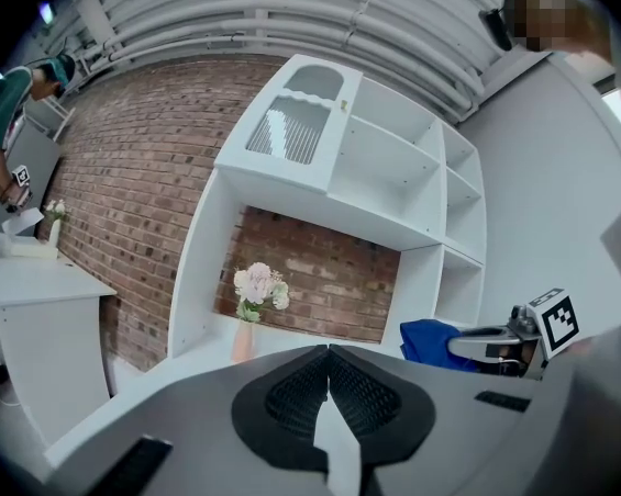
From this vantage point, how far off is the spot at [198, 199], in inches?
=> 26.9 in
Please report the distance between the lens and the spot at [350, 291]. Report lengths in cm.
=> 70.7 cm
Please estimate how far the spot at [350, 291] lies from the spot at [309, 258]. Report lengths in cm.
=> 23.3 cm
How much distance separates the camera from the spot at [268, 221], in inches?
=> 27.6 in
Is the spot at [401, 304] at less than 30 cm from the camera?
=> no
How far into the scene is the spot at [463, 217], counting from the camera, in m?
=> 0.612 m
